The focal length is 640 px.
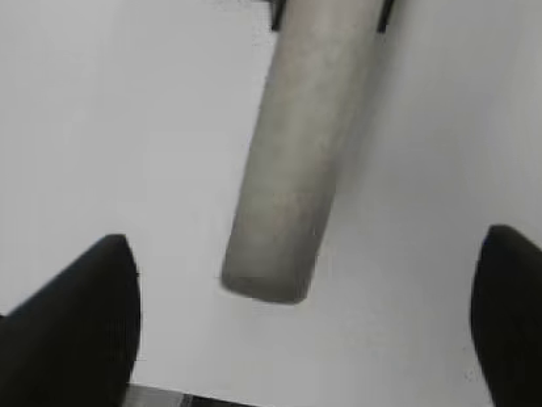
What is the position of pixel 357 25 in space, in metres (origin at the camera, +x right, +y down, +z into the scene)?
(0.017, -0.035, 0.124)

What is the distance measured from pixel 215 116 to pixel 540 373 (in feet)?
0.683

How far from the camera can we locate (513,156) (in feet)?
0.934

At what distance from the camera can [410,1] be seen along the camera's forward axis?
10.25 inches

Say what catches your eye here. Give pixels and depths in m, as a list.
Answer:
- knife handle [309, 93]: 0.126 m

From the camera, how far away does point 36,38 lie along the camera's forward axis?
271mm

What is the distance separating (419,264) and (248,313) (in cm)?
8.5

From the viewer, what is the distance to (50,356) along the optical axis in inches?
3.30

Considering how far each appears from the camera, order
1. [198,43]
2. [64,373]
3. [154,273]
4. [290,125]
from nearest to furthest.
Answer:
[64,373] → [290,125] → [198,43] → [154,273]

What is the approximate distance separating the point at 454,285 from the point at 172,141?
0.150 meters

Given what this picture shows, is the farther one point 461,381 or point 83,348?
point 461,381

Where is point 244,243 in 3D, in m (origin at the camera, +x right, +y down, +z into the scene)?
(-0.005, 0.008, 0.136)

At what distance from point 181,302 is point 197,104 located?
3.83 inches

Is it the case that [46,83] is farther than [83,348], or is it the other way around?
[46,83]

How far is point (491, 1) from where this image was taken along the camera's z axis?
0.259 m

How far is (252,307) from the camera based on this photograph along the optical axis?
31.6 centimetres

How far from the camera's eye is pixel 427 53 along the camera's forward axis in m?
0.268

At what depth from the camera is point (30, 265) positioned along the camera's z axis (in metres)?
0.310
